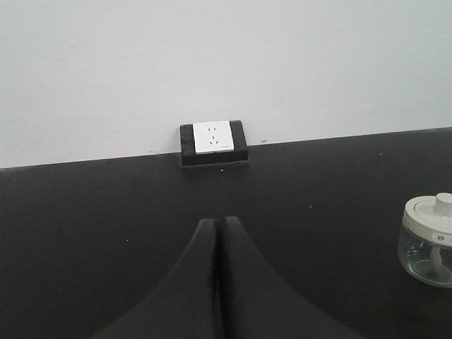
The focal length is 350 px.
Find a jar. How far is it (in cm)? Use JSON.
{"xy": [428, 239], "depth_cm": 36.5}
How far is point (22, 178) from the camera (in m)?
0.737
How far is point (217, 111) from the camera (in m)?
0.807
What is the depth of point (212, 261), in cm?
8.9
